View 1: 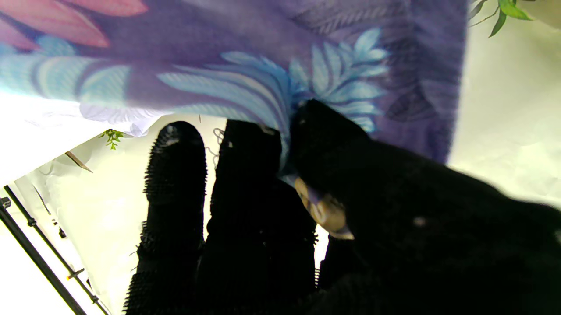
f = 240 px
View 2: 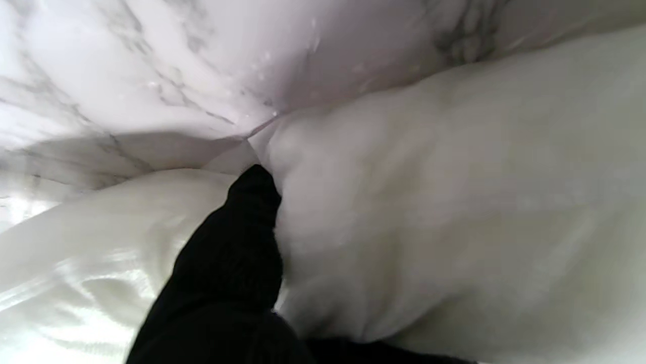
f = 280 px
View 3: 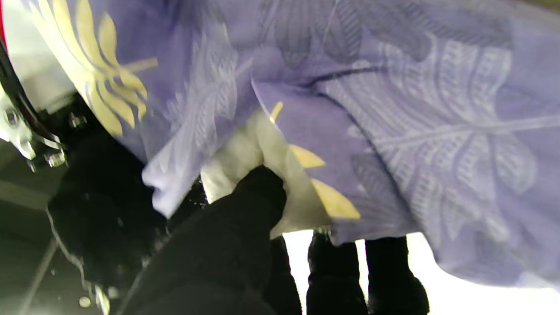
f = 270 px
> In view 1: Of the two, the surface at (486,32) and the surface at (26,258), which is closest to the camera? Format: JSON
{"value": "surface at (26,258)"}
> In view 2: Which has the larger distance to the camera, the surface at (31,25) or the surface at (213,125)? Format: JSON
{"value": "surface at (213,125)"}
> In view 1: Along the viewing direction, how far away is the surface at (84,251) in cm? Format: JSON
{"value_cm": 58.9}
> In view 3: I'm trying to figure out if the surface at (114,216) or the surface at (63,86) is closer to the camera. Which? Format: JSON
{"value": "surface at (114,216)"}
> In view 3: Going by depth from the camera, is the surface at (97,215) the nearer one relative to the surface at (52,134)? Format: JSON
{"value": true}
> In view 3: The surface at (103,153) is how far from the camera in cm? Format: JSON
{"value_cm": 15.8}
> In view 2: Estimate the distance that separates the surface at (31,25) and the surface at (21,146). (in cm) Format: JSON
{"value_cm": 6.8}
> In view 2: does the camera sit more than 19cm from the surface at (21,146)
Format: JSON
{"value": false}
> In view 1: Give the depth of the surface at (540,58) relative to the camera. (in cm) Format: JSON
{"value_cm": 67.6}
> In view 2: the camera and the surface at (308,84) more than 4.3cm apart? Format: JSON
{"value": true}
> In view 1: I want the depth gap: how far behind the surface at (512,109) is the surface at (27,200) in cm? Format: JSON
{"value_cm": 54.6}
